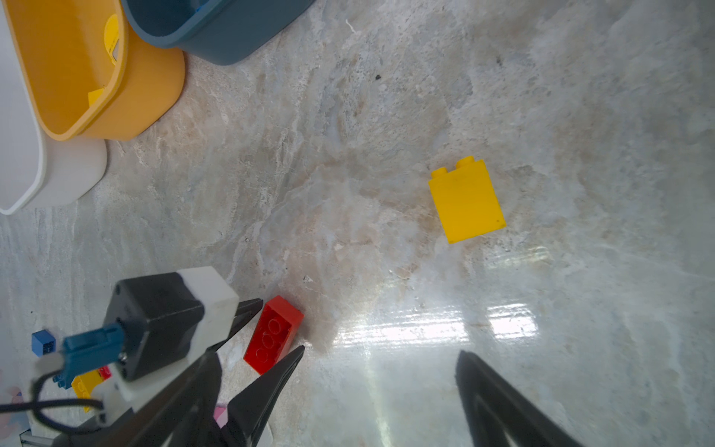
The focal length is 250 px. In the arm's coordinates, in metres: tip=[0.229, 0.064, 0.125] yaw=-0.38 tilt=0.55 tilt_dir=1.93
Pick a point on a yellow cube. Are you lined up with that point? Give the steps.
Yellow cube: at (463, 190)
Going straight down, the gripper lands at: (391, 281)
Offset right in the image: about 0.048 m
Offset up in the image: about 0.064 m
Image right, in the arm's axes = (cos(yaw), sin(yaw)) = (cos(-0.38), sin(-0.38)) = (0.929, -0.371)
Image up, in the arm's axes = (-sin(yaw), cos(yaw)) = (0.371, 0.929)
Move = offset right * image right + offset up * image up = 0.048 * (0.929, -0.371) + 0.064 * (0.371, 0.929) = (0.068, 0.042) m
Target = tip + move = (0.229, 0.064) + (0.068, 0.042) = (0.297, 0.106) m
Distance to move = sqrt(0.068^2 + 0.042^2) = 0.080 m
Lined up (within 0.02 m)? 0.080 >= 0.02, so no
